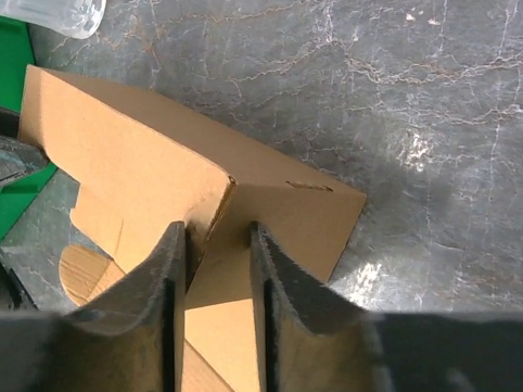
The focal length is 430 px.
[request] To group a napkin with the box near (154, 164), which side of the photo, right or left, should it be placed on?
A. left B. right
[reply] A. left
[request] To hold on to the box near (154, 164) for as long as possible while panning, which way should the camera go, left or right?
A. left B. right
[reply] A. left
